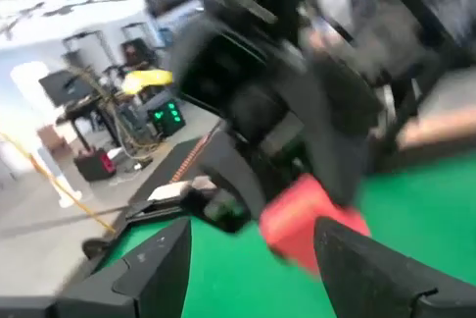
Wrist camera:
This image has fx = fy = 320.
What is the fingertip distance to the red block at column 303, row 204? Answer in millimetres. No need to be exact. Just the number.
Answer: 33
